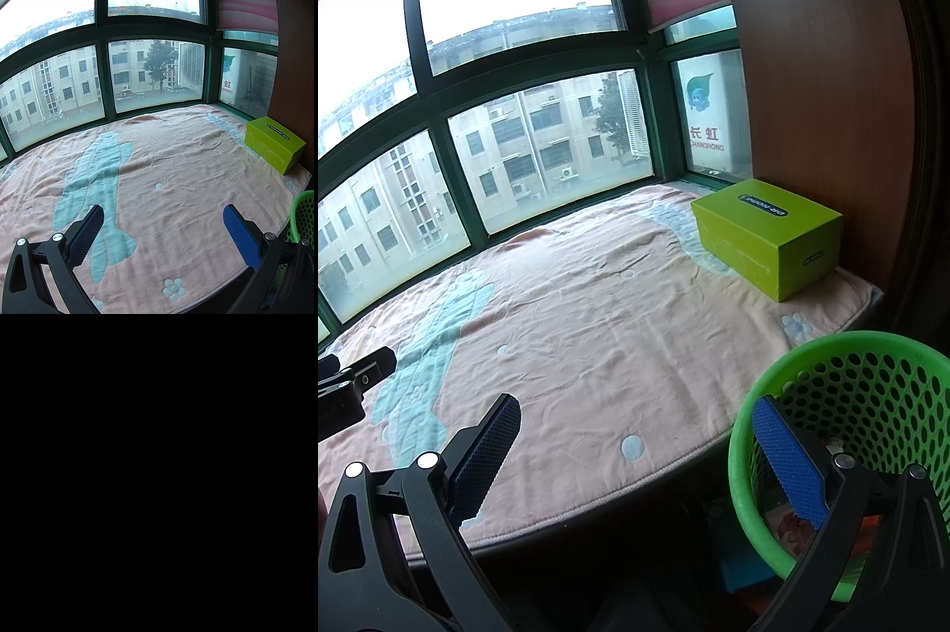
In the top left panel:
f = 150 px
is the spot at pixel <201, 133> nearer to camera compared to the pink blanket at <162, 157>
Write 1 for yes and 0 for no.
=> 0
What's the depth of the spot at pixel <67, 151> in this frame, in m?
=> 0.52 metres
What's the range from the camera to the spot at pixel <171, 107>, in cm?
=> 81 centimetres
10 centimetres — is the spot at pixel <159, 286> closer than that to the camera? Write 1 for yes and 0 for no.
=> 0
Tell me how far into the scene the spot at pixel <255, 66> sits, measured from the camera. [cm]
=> 66 centimetres
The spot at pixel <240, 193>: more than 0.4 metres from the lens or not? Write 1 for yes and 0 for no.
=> 0
